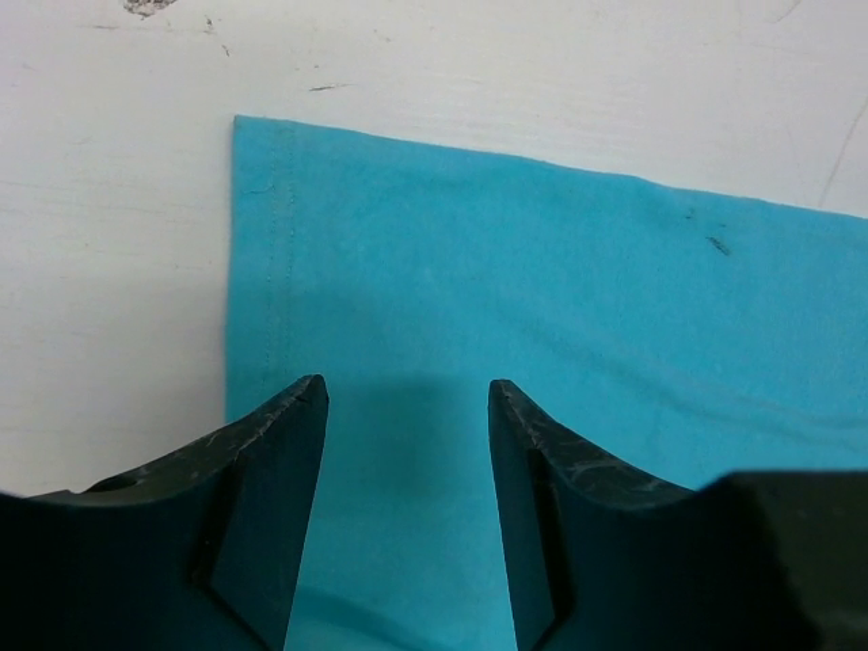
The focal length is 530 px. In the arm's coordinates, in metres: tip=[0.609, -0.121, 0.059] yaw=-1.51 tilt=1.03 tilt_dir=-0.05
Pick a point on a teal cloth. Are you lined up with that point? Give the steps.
Teal cloth: pixel (682, 324)
Spot straight below the gripper: (391, 393)
Offset right in the image: about 0.111 m
Offset up in the image: about 0.026 m
Image right, in the arm's axes = (cos(yaw), sin(yaw)) = (cos(-1.51), sin(-1.51)) = (0.061, -0.998)
Image up, in the arm's axes = (-sin(yaw), cos(yaw)) = (0.998, 0.061)
Move = offset right * image right + offset up * image up = 0.111 * (0.061, -0.998) + 0.026 * (0.998, 0.061) = (0.033, -0.109) m
Target = tip + move = (0.609, -0.121) + (0.033, -0.109) = (0.642, -0.230) m
Length of the move = sqrt(0.033^2 + (-0.109)^2) = 0.114 m
Lined up (within 0.02 m)? 0.114 >= 0.02, so no
